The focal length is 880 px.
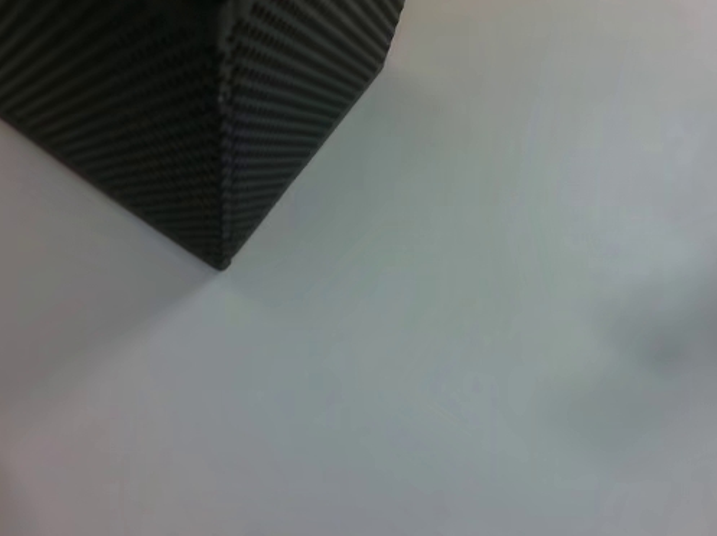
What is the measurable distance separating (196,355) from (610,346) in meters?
0.099

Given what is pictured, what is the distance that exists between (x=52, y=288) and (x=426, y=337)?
0.282 ft

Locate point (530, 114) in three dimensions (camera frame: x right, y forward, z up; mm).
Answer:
(45, 230, 40)

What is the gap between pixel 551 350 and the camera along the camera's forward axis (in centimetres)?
21.0

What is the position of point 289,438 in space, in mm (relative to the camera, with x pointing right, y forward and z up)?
(-15, 197, -38)

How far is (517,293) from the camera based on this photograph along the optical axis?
214mm

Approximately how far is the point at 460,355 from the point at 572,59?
0.089m

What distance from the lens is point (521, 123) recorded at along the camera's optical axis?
0.229 metres

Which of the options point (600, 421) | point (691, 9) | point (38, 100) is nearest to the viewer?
point (38, 100)

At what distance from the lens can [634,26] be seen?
0.796ft

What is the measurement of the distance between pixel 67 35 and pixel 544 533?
14.2cm

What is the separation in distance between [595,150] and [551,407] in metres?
0.069

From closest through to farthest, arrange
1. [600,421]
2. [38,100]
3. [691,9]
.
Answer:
[38,100], [600,421], [691,9]

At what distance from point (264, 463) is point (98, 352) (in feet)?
0.146

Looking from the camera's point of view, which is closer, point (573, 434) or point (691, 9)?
point (573, 434)

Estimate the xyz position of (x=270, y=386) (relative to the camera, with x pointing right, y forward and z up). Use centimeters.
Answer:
(-2.0, 20.0, -2.7)

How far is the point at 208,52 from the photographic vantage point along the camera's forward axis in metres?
0.119

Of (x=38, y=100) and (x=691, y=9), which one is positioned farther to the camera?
(x=691, y=9)

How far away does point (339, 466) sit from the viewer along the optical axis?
0.643ft

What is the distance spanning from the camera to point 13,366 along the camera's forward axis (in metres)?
0.194

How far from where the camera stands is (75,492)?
0.188 meters

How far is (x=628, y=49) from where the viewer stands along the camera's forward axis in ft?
0.787
